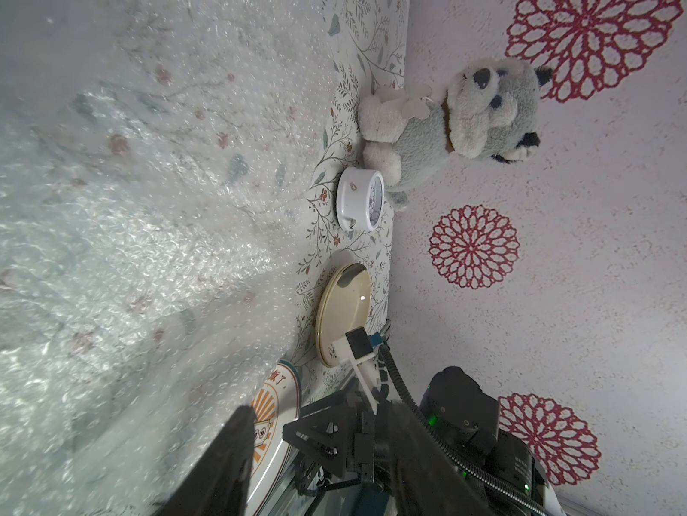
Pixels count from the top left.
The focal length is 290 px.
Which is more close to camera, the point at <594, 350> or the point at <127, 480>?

the point at <127, 480>

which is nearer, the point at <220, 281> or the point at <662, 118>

the point at <220, 281>

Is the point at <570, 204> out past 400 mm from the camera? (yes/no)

yes

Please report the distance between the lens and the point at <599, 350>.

584 mm

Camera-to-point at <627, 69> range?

475 mm

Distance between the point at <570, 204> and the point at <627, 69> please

203 mm

